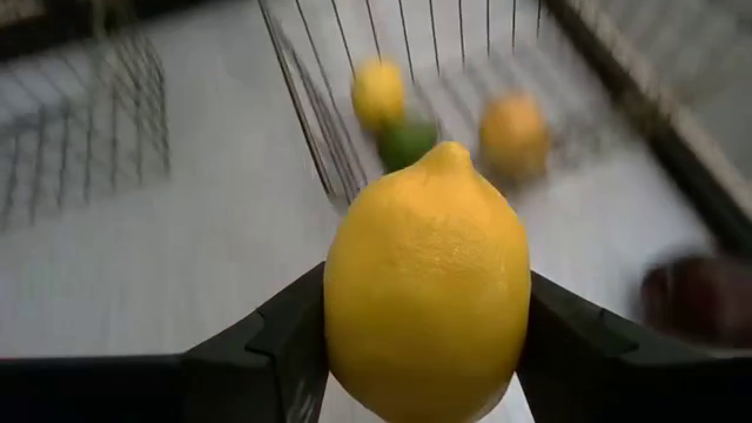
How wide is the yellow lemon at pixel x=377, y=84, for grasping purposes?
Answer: 4.7 cm.
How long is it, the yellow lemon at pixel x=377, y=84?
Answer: 6.7 cm.
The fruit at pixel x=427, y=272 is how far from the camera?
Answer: 7.5 cm.
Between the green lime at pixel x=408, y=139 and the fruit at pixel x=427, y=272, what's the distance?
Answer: 24.9 cm.
